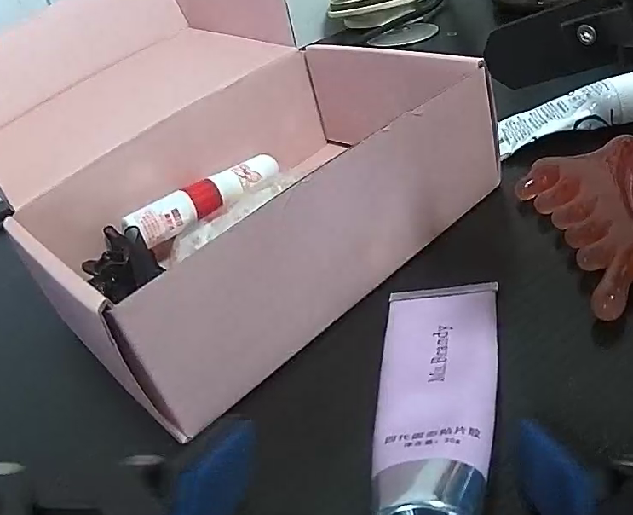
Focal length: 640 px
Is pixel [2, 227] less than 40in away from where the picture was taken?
yes
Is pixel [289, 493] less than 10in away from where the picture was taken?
yes
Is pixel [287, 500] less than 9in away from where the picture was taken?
yes
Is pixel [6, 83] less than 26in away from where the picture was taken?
yes
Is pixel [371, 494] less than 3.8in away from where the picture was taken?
no
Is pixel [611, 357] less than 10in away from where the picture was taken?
yes
